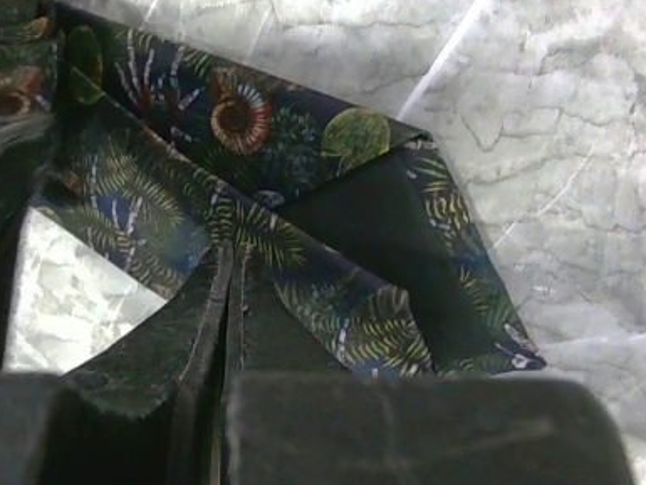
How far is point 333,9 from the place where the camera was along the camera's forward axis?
0.500 feet

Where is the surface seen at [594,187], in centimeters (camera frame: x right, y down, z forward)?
(5.6, -1.2, 14.1)

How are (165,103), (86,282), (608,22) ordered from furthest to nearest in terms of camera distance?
(86,282) → (165,103) → (608,22)

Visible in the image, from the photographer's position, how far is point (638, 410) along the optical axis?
152mm

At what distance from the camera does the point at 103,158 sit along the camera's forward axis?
0.185 meters

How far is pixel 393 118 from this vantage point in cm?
15.5

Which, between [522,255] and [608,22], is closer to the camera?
[608,22]

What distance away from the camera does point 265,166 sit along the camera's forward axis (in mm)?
166

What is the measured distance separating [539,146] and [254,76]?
6.9 centimetres

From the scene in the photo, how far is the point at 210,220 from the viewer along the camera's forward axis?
171mm

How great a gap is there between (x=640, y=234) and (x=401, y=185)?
49mm

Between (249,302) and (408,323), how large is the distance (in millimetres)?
63

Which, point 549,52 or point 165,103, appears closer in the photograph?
point 549,52

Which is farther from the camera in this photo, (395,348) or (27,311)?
(27,311)

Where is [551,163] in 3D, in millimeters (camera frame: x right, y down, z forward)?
(48, -17, 144)

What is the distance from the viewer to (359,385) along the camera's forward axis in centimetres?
3.5

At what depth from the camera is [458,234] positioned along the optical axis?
0.503ft

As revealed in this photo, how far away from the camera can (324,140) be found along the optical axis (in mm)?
157

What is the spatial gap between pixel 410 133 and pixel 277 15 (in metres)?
0.045

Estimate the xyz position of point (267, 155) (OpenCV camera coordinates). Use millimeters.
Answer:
(-14, -22, 165)

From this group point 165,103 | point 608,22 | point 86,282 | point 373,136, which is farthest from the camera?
point 86,282

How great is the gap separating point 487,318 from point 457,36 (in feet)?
0.208
